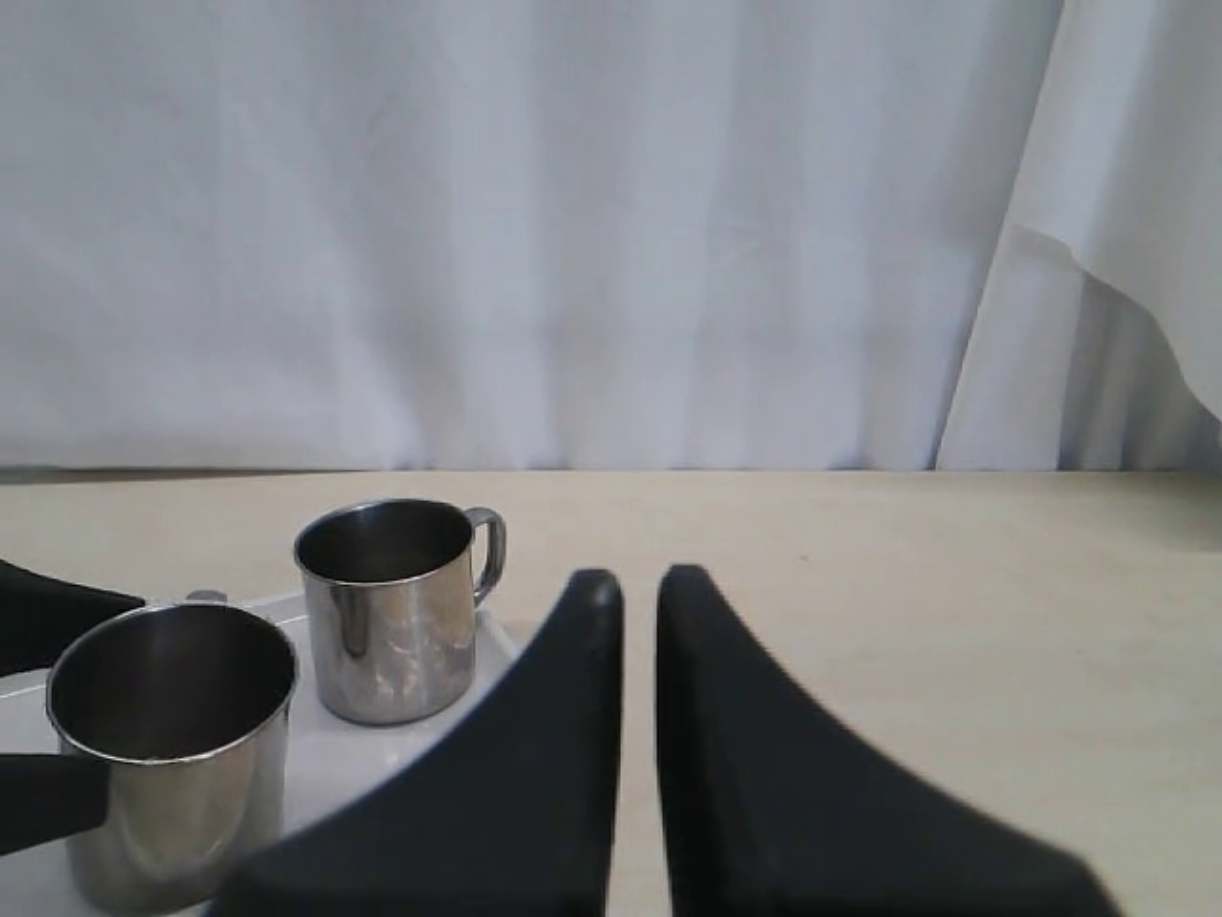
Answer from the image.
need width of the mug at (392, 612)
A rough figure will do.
I'd estimate 82 millimeters.
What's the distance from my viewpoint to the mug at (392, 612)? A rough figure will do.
418 millimeters.
